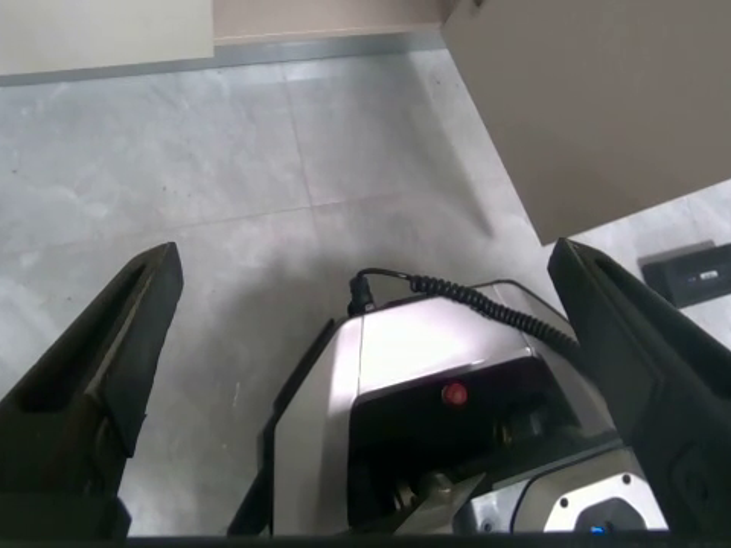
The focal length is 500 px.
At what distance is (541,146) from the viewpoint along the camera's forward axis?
771 millimetres

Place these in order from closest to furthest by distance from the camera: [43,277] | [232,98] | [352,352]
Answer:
[352,352], [43,277], [232,98]

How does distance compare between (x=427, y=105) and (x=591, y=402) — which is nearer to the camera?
(x=591, y=402)

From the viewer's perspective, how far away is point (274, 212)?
84.9 cm

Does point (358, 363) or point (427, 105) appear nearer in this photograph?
point (358, 363)

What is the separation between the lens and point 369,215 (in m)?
0.895

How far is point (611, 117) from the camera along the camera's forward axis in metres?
0.647

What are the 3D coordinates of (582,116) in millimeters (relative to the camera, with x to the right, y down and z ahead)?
(288, -211, 685)

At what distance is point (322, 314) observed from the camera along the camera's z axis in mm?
838

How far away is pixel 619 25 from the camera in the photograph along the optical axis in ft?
1.956

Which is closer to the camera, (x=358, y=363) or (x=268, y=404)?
(x=358, y=363)

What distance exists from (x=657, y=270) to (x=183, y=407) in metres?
0.913

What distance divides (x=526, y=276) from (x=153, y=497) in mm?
742

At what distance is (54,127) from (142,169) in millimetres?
155

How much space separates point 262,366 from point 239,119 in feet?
1.413

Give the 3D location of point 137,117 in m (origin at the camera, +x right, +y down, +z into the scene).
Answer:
(-0.387, -0.265, 0.814)

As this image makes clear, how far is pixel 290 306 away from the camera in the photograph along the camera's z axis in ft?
2.714

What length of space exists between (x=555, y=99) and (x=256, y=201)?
48.7 centimetres

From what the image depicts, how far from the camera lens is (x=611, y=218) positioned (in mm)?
695

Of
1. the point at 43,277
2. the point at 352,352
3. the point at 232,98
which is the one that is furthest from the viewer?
the point at 232,98

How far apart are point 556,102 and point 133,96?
0.673m

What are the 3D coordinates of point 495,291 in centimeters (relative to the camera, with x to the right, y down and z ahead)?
(16.2, 2.2, 64.1)

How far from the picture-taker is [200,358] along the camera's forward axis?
0.775m
